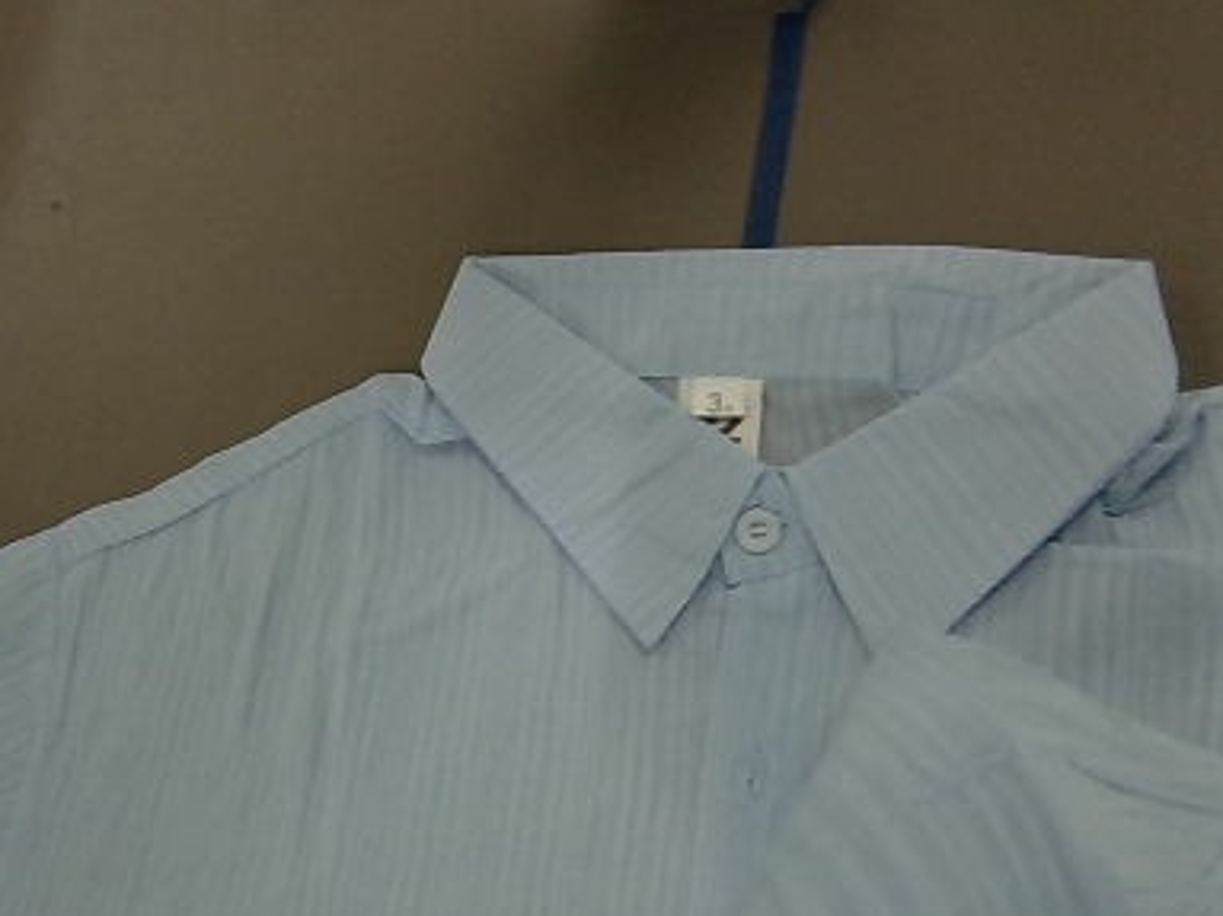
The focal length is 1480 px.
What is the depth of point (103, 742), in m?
0.493
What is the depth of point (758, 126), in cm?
44.6
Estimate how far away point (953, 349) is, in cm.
40.3
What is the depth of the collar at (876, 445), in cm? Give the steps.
True span ≈ 18.5 cm
Edge pixels: (481, 451), (1145, 441)
Apparent span = √((1145 − 481)² + (451 − 441)²) = 664 px
Depth = focal length × true span / apparent span = 1480 × 18.5 / 664 = 41.2 cm
